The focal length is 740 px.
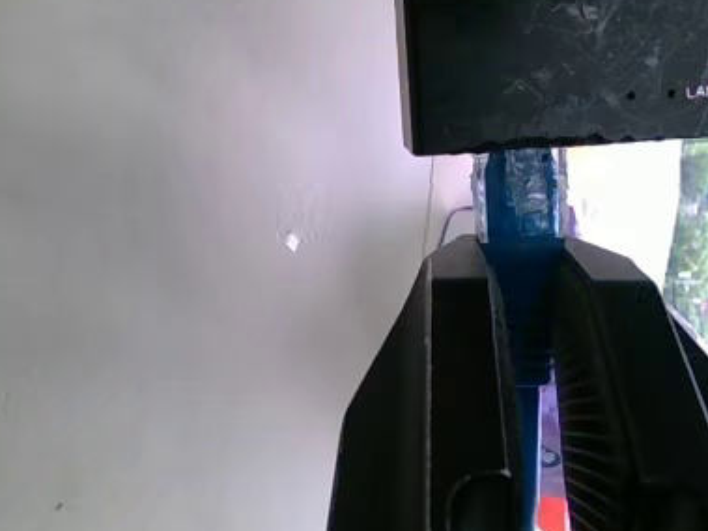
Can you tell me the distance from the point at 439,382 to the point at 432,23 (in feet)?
0.112

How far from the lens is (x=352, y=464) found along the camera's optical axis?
0.066 metres

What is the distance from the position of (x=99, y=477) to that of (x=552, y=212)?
0.110 meters

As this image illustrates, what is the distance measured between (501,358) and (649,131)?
1.12 inches

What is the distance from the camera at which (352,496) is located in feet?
0.209

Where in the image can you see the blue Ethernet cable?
[518,200]

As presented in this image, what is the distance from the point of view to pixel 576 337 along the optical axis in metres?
0.076

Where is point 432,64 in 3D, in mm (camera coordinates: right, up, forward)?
(8, 20, 71)

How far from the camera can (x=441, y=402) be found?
6.6cm

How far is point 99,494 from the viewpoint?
5.93 inches

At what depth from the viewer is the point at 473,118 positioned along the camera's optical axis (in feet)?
0.238

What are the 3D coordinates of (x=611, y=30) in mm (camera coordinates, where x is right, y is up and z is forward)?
(25, 23, 70)

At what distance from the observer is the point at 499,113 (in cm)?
7.2

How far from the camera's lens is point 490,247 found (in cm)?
8.7
